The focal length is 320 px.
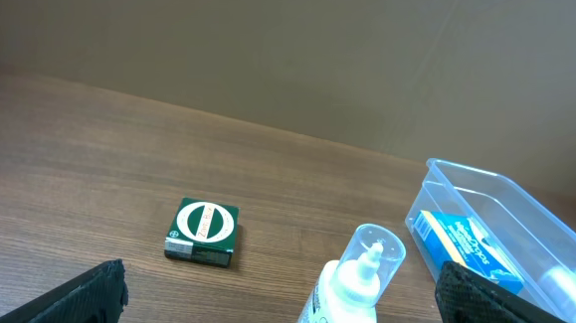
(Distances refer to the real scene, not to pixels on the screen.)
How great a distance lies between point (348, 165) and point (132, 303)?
1.333 feet

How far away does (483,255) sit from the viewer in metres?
0.322

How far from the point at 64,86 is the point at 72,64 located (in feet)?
0.149

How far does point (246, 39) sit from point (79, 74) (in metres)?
0.302

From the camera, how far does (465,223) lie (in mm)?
356

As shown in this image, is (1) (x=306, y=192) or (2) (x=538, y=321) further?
(1) (x=306, y=192)

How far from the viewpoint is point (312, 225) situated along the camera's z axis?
40.3 cm

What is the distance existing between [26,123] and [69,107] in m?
0.072

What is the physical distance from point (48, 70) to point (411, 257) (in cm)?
65.5

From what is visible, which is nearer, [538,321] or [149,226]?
[538,321]

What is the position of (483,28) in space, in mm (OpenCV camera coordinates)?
(327, -223, 540)

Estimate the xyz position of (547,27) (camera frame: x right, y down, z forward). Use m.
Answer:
(0.435, -0.225, 0.542)

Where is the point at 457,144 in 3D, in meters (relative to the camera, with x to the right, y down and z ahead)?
(0.342, -0.034, 0.655)

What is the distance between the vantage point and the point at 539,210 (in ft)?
1.294

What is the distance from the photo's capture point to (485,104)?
613mm

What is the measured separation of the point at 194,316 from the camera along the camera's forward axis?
25.8cm

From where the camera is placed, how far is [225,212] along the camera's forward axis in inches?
13.21

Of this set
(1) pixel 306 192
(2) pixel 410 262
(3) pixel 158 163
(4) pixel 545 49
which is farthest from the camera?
(4) pixel 545 49

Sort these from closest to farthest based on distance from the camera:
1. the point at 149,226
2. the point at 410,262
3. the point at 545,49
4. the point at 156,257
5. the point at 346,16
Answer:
the point at 156,257, the point at 149,226, the point at 410,262, the point at 346,16, the point at 545,49

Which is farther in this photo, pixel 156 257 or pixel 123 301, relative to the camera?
pixel 156 257

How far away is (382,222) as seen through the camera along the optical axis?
449 millimetres

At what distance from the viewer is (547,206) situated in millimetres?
659

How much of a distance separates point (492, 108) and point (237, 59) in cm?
48.8
